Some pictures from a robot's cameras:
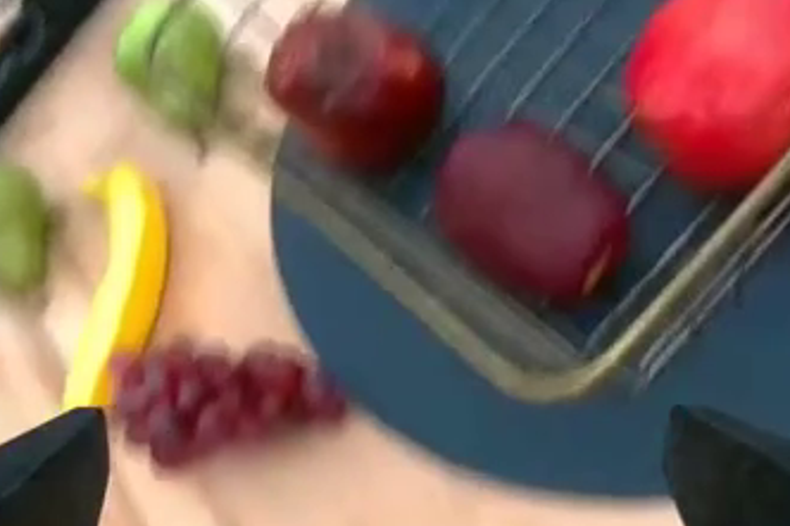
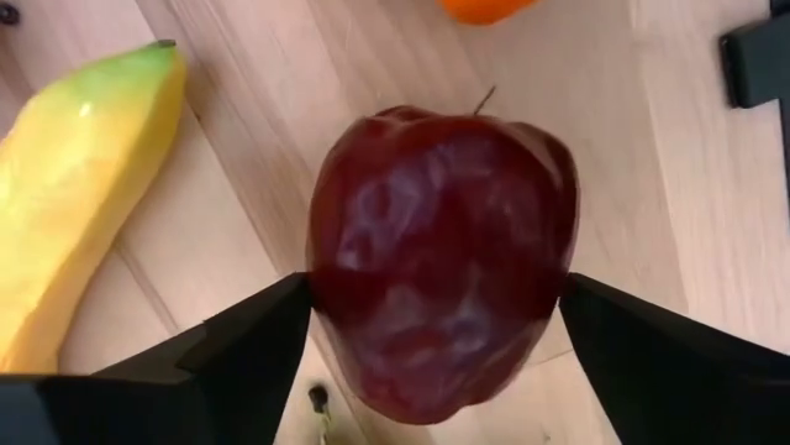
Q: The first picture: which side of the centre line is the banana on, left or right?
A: Left
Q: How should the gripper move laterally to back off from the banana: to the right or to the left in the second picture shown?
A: Right
